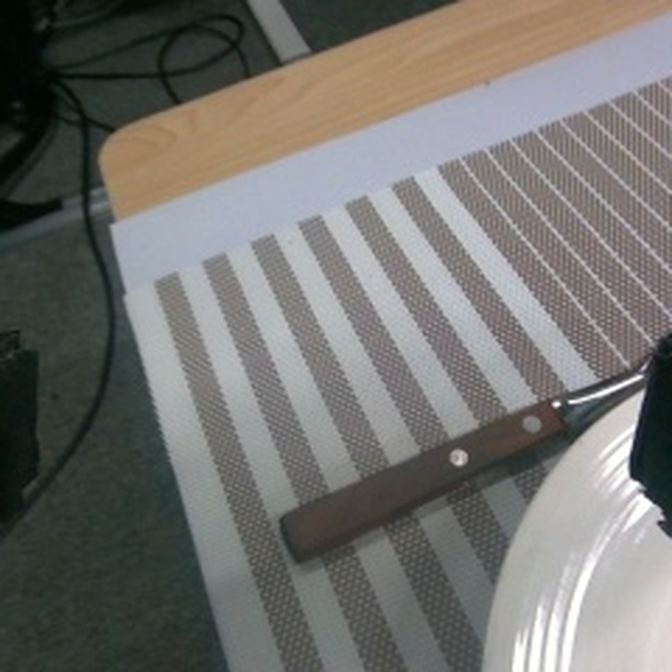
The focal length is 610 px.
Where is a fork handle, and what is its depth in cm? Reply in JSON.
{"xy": [365, 505], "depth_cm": 19.3}
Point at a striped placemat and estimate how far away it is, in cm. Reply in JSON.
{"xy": [480, 287], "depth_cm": 23.7}
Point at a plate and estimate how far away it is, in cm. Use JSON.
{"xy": [611, 600], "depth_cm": 15.2}
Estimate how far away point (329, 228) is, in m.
0.264
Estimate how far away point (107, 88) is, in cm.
136.4
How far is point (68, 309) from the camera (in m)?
1.063
